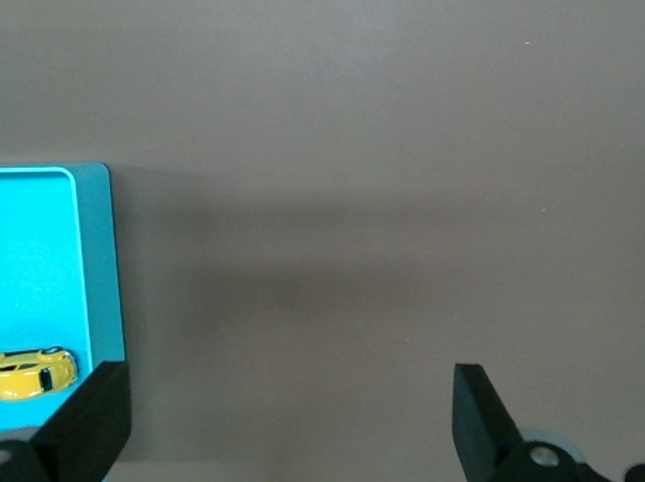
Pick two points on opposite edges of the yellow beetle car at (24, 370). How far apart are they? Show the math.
True span ≈ 4.9 cm
Edge pixels: (22, 351), (27, 399)
Span in the image = sqrt((27 - 22)^2 + (399 - 351)^2) = 48 px
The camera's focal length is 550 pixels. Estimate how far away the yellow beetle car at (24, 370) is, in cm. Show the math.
Distance = focal length * true span / span in the image = 550 * 4.9 / 48 = 56.1 cm
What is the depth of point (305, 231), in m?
0.586
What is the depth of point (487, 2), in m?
0.553
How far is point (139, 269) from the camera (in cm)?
59.1
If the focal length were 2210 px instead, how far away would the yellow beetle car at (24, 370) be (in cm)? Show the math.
Distance = focal length * true span / span in the image = 2210 * 4.9 / 48 = 225.6 cm
